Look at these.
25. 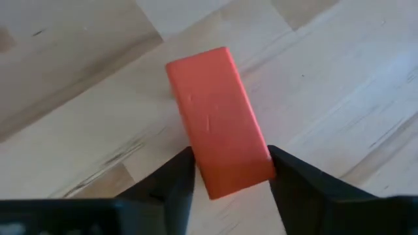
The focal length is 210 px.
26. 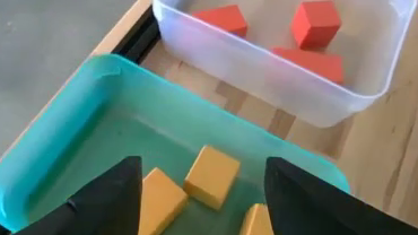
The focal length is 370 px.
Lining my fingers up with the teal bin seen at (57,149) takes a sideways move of nine centimetres left.
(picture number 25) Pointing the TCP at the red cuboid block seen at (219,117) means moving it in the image up.
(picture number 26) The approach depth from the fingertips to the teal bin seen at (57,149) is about fourteen centimetres.
